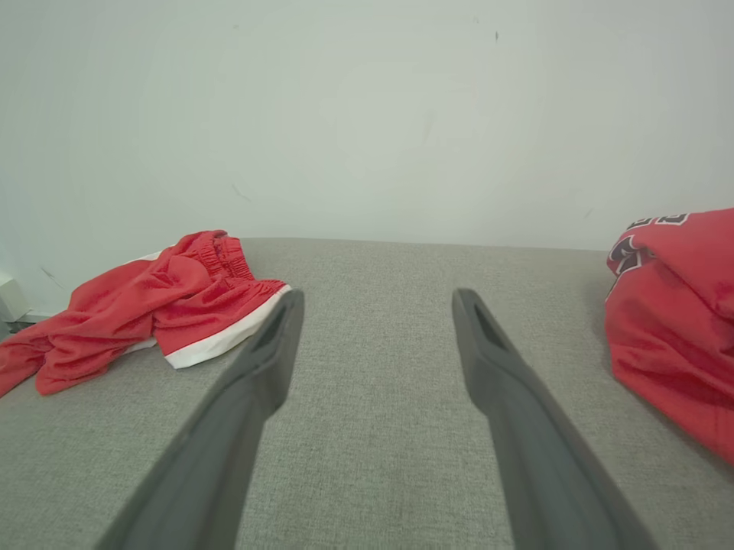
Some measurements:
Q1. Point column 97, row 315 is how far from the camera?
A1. Approximately 268mm

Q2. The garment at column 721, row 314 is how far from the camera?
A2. Approximately 212mm

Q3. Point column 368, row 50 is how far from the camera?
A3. Approximately 523mm

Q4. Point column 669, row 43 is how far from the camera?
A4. Approximately 472mm

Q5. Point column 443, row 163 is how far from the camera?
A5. Approximately 579mm

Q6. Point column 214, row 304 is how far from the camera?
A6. Approximately 295mm

